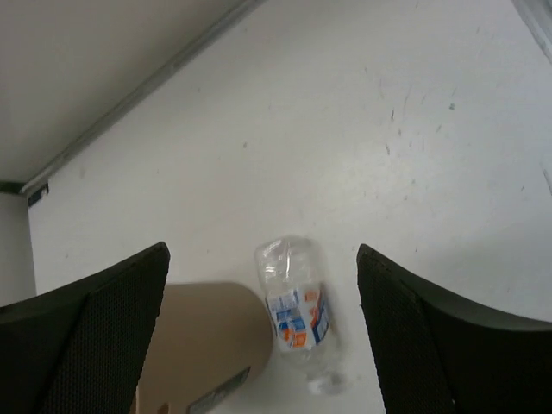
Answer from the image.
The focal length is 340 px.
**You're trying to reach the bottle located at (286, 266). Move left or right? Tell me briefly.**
In this image, the bottle located at (286, 266) sits on the gripper's right.

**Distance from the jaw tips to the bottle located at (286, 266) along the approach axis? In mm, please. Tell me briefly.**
The axial distance from the jaws to the bottle located at (286, 266) is 172 millimetres.

